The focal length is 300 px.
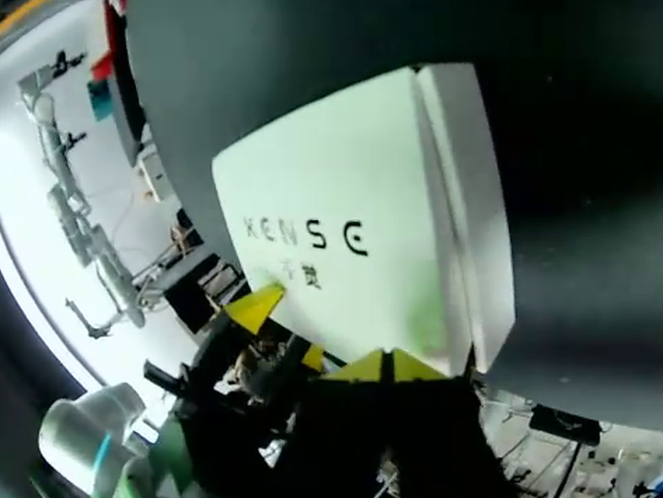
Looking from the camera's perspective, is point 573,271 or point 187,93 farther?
point 187,93

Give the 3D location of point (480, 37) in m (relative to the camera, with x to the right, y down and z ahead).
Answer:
(0.053, -0.082, 0.080)

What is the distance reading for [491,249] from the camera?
0.361 ft

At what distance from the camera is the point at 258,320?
0.189 m

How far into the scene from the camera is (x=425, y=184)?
8.8cm

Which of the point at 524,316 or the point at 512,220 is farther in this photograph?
the point at 524,316

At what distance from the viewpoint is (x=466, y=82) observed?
3.42 inches

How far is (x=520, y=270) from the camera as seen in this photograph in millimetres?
128

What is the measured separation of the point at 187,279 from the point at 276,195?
1969mm

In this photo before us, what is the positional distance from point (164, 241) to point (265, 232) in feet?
10.289

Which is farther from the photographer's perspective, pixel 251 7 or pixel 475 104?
pixel 251 7

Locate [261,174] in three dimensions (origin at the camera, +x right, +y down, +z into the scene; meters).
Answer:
(-0.041, -0.041, 0.160)

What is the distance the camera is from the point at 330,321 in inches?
6.68

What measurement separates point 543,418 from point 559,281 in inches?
36.57

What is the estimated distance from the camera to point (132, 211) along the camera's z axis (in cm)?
249.1

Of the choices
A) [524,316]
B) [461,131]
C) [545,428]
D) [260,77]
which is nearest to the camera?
[461,131]

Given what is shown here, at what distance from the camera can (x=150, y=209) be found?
2625 mm

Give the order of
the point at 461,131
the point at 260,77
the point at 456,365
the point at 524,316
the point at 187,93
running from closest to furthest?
the point at 461,131
the point at 456,365
the point at 524,316
the point at 260,77
the point at 187,93

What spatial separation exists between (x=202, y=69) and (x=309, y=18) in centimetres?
18.0

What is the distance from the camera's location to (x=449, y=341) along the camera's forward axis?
4.30 inches

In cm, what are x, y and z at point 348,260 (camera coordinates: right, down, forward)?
(0.8, 0.5, 13.2)

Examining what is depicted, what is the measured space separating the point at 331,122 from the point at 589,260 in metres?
0.129
